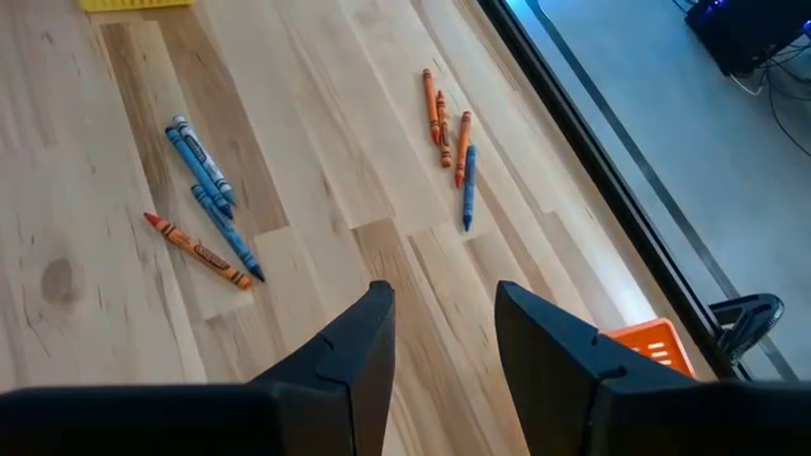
### Assuming the fingertips can cover 62 cm in a straight line, is the blue crayon at x=223, y=226 close enough for them to reach? True or false?
True.

### Versus the grey-blue crayon at x=184, y=127, is the thin orange-red wax crayon at x=465, y=115 further right or further left in the image?
Right.

### In the image, going from the blue crayon at x=223, y=226 to the thin orange-red wax crayon at x=465, y=115, is the direction up or down?
Up.

